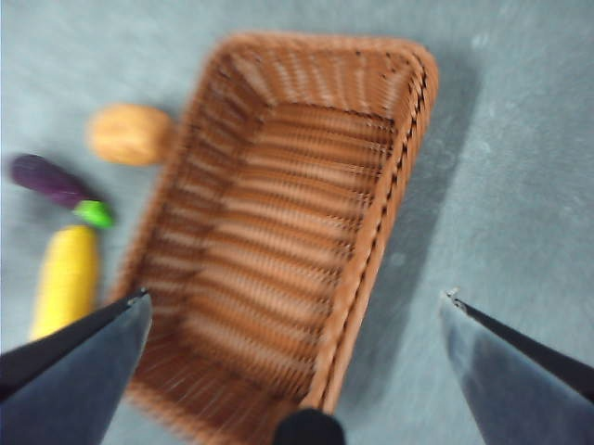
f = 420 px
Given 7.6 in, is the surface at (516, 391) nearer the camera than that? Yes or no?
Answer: Yes.
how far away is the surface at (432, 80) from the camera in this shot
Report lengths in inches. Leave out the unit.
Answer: 10.5
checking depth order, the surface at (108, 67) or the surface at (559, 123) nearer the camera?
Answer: surface at (559, 123)
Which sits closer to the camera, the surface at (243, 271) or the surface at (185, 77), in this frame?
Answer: surface at (243, 271)
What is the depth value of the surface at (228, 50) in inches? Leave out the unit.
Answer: 13.1
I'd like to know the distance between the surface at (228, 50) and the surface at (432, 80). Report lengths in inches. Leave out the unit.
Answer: 6.4
